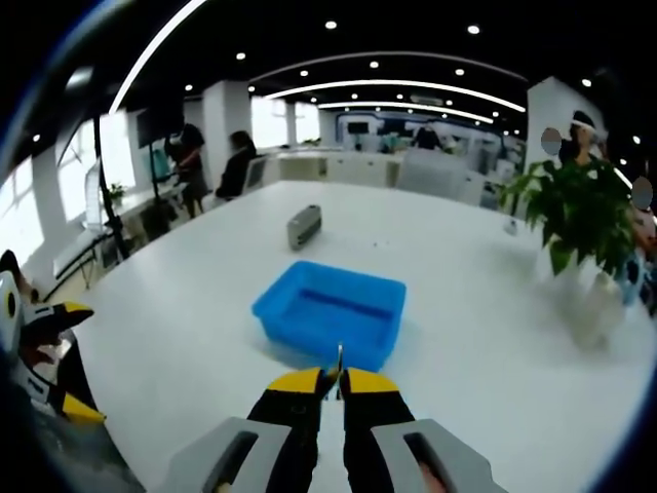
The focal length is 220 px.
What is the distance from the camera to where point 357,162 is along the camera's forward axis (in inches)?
94.77

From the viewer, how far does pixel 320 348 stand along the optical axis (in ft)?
0.798

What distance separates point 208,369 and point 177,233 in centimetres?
57.7

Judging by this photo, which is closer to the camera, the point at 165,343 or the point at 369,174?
the point at 165,343

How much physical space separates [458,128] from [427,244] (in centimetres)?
540.4

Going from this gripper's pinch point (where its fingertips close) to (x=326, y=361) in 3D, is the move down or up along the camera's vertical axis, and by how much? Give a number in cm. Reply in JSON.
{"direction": "down", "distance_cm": 5.9}

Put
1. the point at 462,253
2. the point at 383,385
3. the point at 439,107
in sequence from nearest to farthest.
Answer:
the point at 383,385
the point at 462,253
the point at 439,107

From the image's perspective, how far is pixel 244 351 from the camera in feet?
0.834

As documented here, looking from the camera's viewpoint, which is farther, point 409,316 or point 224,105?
point 224,105

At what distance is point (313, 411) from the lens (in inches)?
2.45

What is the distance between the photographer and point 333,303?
13.01 inches

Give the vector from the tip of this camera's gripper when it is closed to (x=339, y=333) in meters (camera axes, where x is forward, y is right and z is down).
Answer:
(0.157, 0.006, 0.034)

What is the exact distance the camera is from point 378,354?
20.7 cm

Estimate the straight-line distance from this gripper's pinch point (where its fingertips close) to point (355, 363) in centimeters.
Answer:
12.2

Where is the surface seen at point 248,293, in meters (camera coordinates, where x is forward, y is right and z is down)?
(0.356, -0.143, 0.054)

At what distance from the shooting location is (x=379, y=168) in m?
2.335

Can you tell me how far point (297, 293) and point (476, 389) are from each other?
29.8 cm

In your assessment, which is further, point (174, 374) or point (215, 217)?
point (215, 217)

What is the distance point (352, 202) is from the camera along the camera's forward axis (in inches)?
29.92

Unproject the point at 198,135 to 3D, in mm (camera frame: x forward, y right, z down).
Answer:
(1833, -1521, -1455)

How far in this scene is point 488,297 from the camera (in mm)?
324

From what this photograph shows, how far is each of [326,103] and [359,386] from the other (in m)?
6.443

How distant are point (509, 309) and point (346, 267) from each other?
330 mm

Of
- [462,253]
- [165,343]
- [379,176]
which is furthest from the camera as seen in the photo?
[379,176]

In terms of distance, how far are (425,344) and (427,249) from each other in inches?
10.91

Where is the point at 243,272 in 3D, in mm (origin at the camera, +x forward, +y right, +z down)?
(407, -174, 21)

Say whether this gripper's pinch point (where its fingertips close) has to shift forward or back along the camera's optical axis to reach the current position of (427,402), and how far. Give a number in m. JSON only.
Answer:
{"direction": "forward", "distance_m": 0.063}
